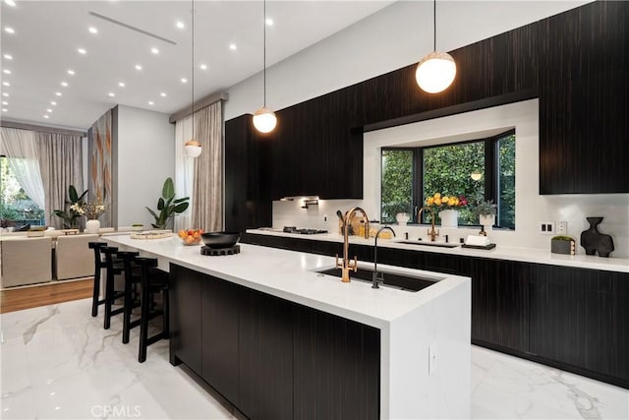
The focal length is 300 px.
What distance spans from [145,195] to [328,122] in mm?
5686

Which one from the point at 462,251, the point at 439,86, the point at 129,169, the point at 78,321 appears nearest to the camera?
the point at 439,86

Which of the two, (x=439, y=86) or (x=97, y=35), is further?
(x=97, y=35)

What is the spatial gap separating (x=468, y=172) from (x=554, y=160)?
3.47 feet

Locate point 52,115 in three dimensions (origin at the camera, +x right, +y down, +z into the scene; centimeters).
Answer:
(-710, -256, 825)

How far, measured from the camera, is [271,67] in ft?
18.4

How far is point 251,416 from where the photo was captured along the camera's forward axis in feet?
5.80

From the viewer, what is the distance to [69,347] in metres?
2.88

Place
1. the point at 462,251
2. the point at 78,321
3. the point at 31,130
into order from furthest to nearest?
the point at 31,130 > the point at 78,321 > the point at 462,251

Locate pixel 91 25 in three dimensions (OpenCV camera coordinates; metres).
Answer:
(-3.07, -2.55, 4.20)

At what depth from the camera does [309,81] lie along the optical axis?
4957mm

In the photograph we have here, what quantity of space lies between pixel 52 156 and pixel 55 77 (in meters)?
4.74

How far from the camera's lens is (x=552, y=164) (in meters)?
2.55

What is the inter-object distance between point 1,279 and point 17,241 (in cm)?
65

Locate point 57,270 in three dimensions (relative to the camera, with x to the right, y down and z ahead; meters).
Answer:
(-4.60, 1.09, 5.45)

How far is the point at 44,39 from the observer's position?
4543mm

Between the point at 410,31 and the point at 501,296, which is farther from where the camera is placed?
the point at 410,31

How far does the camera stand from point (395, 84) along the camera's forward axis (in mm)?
3518

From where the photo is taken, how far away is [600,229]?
2.52 meters

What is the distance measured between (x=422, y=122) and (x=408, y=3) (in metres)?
1.44

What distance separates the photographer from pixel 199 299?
88.1 inches

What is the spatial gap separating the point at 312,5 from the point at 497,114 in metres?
2.59

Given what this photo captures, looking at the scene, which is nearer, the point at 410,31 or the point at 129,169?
the point at 410,31
